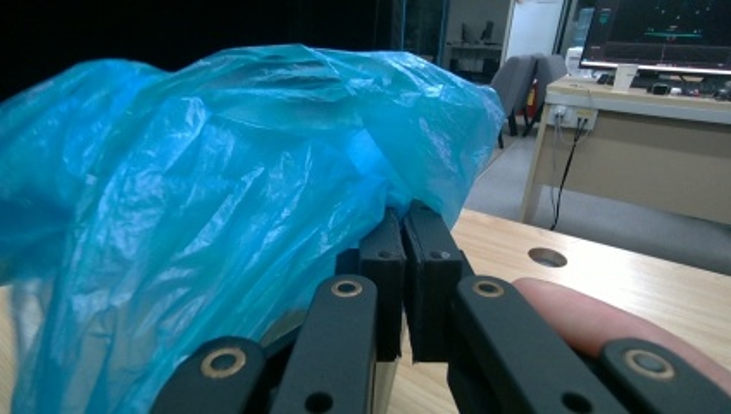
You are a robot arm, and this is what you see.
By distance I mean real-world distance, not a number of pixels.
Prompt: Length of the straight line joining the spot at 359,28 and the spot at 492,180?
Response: About 1.61 meters apart.

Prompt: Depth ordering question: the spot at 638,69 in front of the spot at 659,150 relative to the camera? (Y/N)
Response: N

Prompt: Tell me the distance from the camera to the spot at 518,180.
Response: It's about 2.68 meters away.

